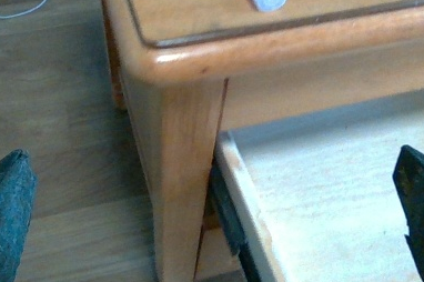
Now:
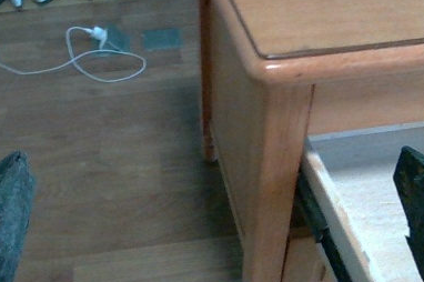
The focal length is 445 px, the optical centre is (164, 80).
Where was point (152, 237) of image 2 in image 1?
[59, 202]
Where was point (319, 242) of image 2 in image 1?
[236, 255]
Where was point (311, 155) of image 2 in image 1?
[226, 149]
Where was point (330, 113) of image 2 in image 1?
[250, 105]
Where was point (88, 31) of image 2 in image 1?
out of view
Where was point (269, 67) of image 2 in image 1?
[159, 59]
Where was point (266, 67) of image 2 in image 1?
[155, 59]
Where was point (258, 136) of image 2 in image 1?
[155, 135]
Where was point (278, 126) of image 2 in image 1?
[180, 127]
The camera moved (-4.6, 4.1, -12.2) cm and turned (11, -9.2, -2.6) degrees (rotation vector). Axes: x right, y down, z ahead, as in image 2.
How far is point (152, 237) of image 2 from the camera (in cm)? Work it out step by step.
Same point in image 1: (59, 202)
Lens distortion: small
Corrected for the turn = (59, 202) rotated by (-11, 9.2, 2.6) degrees = (120, 292)
Parallax in y = 292 - 237 = 55 px
Pixels from centre = 292 - 80 = 212 px
Depth = (focal length * move down - pixels from centre * move ahead) / parallax = (445 * 4.1 - 212 * (-12.2)) / 55 = (1824.5 - (-2586.4)) / 55 = 4410.9 / 55 = 80.2 cm
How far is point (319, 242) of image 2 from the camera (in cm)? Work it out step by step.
Same point in image 1: (236, 255)
Lens distortion: small
Corrected for the turn = (236, 255) rotated by (-11, 9.2, 2.6) degrees = (313, 379)
Parallax in y = 379 - 242 = 137 px
Pixels from centre = 379 - 80 = 299 px
Depth = (focal length * move down - pixels from centre * move ahead) / parallax = (445 * 4.1 - 299 * (-12.2)) / 137 = (1824.5 - (-3647.8)) / 137 = 5472.3 / 137 = 39.9 cm
